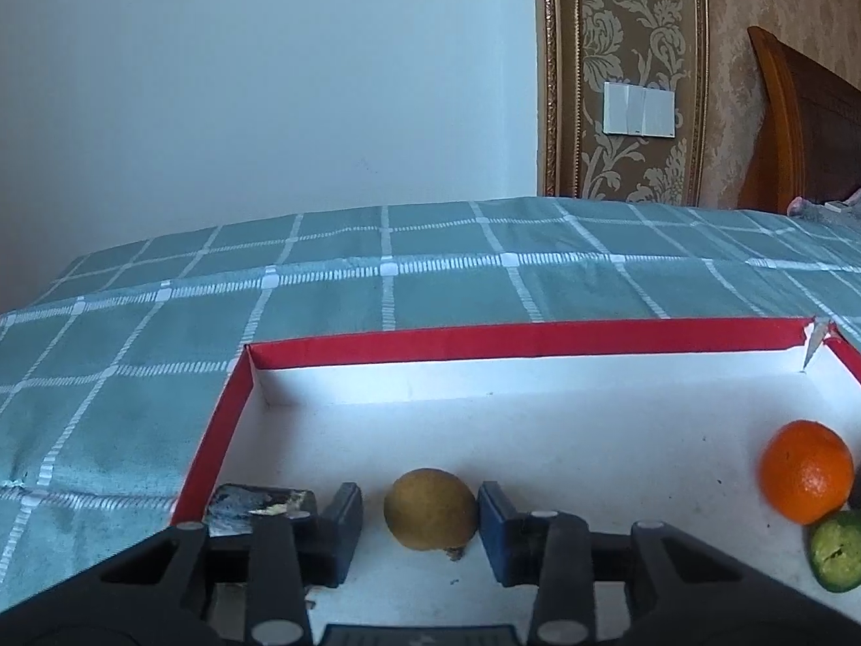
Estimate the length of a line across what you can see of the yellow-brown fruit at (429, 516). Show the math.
Real size ≈ 2.7 cm
Endpoints: (421, 551), (441, 469)
Apparent size = √((441 − 421)² + (551 − 469)²) = 84 px
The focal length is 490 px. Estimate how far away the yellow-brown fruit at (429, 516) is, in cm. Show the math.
Distance = focal length × real size ÷ apparent size = 490 × 2.7 ÷ 84 = 15.8 cm
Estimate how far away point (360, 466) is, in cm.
19.2
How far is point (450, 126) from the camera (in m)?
0.687
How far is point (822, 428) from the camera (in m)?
0.144
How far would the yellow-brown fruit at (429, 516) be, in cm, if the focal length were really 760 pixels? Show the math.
Distance = focal length × real size ÷ apparent size = 760 × 2.7 ÷ 84 = 24.4 cm
